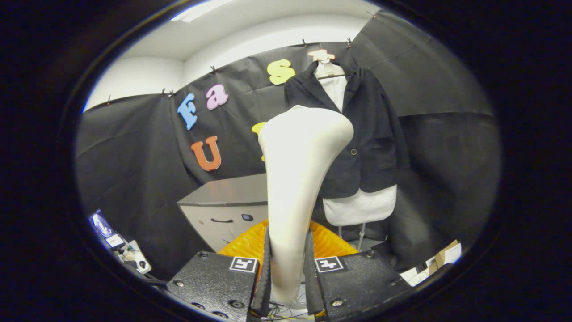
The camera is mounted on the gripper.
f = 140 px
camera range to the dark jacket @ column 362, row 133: 47.5 cm
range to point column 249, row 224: 46.5 cm
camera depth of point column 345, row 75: 44.4 cm
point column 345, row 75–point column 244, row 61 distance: 80.5 cm
